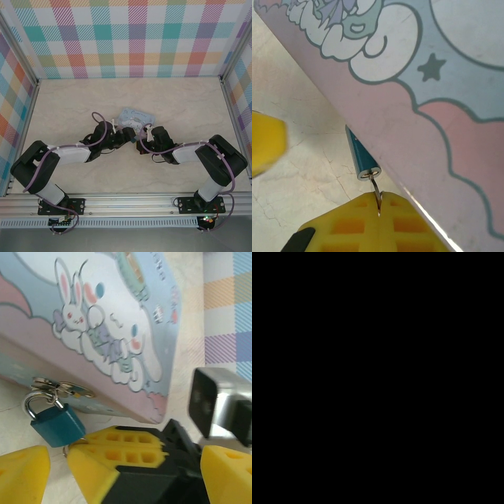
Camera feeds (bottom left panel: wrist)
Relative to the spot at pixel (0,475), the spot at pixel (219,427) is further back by 6.3 centimeters.
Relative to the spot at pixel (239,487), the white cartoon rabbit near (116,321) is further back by 4.7 centimeters.
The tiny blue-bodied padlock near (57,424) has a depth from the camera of 11.9 centimeters.
